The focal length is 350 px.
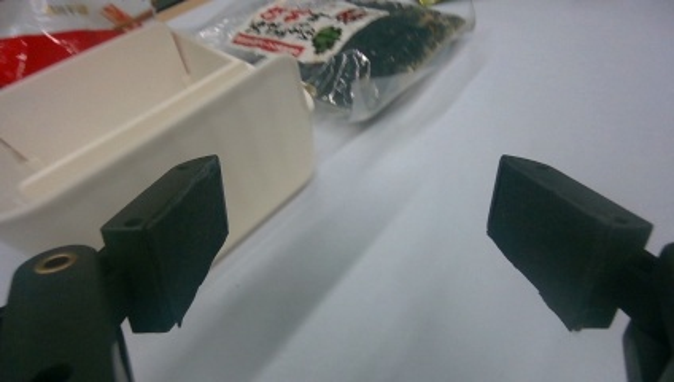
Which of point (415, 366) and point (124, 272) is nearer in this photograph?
point (124, 272)

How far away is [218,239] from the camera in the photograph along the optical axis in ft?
0.310

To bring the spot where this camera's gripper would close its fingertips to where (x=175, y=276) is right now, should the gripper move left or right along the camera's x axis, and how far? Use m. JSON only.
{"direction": "left", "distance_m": 0.039}

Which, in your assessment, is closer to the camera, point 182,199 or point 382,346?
point 182,199

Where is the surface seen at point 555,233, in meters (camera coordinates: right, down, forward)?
(0.050, 0.010, 0.079)

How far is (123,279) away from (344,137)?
191mm

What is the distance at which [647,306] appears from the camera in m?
0.063

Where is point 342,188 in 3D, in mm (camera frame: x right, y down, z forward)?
(3, -2, 213)

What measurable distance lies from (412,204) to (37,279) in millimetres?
170

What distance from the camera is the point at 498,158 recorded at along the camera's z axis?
21.9cm

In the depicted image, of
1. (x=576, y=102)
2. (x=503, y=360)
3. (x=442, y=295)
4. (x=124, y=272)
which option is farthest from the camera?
(x=576, y=102)

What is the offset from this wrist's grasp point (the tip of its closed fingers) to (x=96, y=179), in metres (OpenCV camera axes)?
(-0.083, 0.001, 0.003)

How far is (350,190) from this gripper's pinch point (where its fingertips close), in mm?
104

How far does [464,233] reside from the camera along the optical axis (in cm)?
18.5

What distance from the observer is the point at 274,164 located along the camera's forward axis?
0.176 m

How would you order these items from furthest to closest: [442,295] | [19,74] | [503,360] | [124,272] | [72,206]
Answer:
[19,74], [442,295], [503,360], [72,206], [124,272]

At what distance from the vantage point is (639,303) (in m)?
0.064

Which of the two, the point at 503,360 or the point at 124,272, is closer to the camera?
the point at 124,272

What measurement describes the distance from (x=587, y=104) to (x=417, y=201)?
0.513ft

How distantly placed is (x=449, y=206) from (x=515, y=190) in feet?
0.355

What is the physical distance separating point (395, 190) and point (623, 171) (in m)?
0.136

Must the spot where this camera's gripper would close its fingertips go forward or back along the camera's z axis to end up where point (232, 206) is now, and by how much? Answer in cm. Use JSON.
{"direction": "forward", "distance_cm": 5.9}

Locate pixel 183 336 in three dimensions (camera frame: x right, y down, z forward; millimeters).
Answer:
(-72, 68, 160)

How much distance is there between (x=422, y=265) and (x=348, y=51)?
0.168 metres

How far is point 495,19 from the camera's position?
0.341 metres

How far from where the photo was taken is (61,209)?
108mm

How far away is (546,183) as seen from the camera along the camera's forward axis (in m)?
0.082
